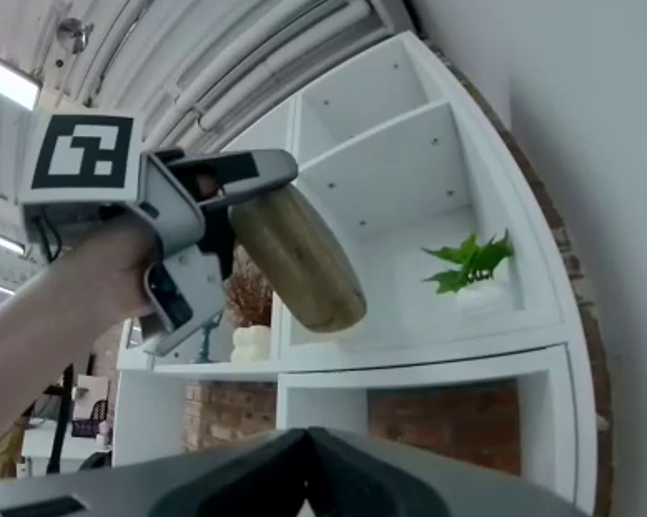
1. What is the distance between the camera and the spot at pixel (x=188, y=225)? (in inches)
5.4
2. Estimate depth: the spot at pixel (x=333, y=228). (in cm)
49.1
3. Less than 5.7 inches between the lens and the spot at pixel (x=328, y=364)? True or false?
False.
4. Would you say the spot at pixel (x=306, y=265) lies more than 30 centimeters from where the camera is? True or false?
False.
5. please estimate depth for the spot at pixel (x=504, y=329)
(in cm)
17.3
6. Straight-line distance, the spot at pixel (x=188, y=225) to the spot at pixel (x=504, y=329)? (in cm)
23.9
